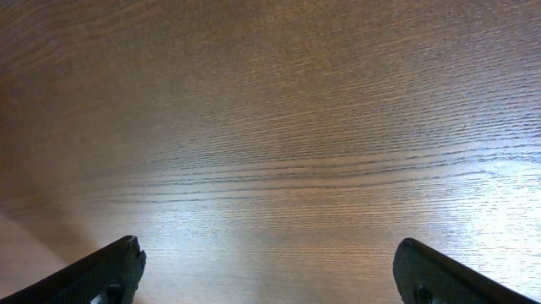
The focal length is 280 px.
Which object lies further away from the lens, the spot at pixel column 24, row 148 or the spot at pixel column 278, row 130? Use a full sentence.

Comparing the spot at pixel column 24, row 148 with the spot at pixel column 278, row 130, the object at greater depth is the spot at pixel column 24, row 148.

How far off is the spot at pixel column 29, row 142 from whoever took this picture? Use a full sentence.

The spot at pixel column 29, row 142 sits 32.5 centimeters from the camera.

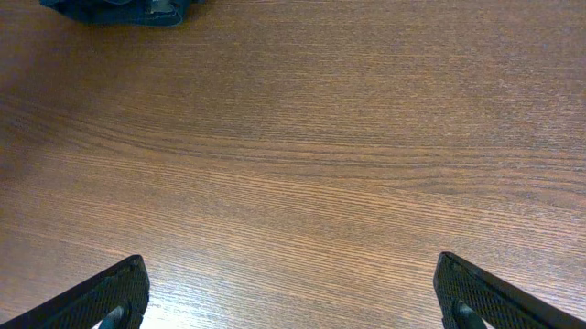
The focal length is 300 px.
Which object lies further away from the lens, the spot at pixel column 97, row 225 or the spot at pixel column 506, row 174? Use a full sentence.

Comparing the spot at pixel column 97, row 225 with the spot at pixel column 506, row 174, the object at greater depth is the spot at pixel column 97, row 225.

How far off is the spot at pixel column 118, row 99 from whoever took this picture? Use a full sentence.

The spot at pixel column 118, row 99 sits 32.8 centimeters from the camera.

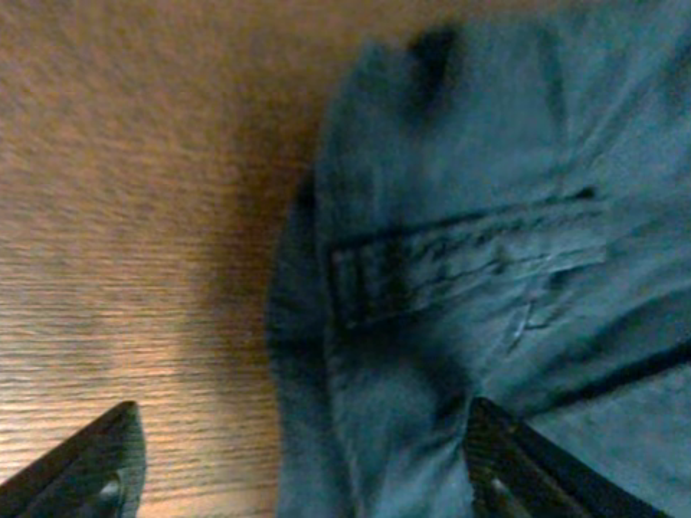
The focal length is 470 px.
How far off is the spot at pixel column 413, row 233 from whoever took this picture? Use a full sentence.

The spot at pixel column 413, row 233 sits 12.5 centimeters from the camera.

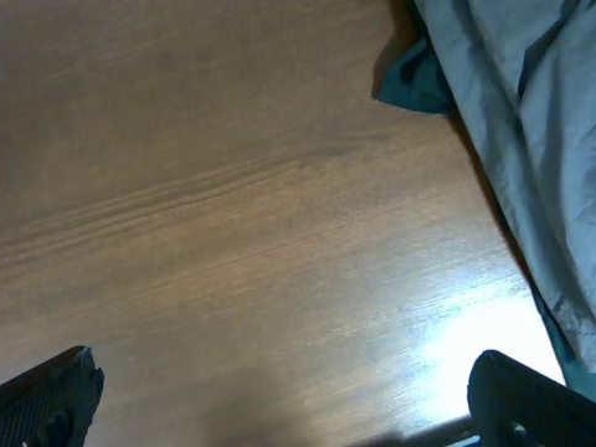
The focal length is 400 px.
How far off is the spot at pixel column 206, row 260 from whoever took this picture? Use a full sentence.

The spot at pixel column 206, row 260 sits 42.6 centimeters from the camera.

